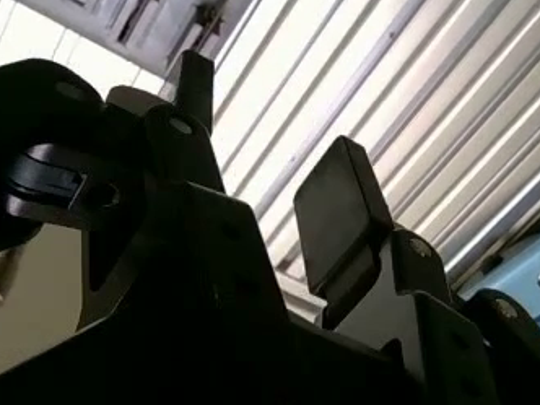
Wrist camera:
> Estimate the real-world distance between the spot at (522, 117) and the spot at (368, 330). Measure in inches. Round it. Tell me briefly.
They're about 13 inches apart.
> Determine whether the spot at (522, 117) is located at a distance greater than 6.4 inches from the camera.
Yes.
> Estimate how far from the lens the spot at (428, 259) is. Measure in inches. Round it. Tell me briefly.
Approximately 5 inches.
> From this vantage point, how far off is the spot at (269, 80) in inches? Round it. Tell me briefly.
Close to 15 inches.
